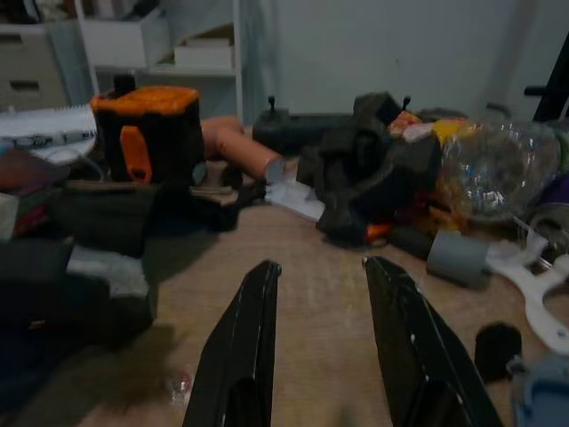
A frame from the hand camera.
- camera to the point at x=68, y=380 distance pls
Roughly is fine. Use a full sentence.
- The distance between the lens and the point at x=68, y=380 is 174 millimeters.
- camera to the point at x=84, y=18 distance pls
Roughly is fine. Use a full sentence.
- The distance between the lens and the point at x=84, y=18 is 1173 millimeters.
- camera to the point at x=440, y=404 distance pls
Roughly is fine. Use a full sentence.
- The distance between the lens and the point at x=440, y=404 is 64 millimeters.
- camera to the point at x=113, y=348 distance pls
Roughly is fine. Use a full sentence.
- The distance between the lens and the point at x=113, y=348 is 190 millimeters.
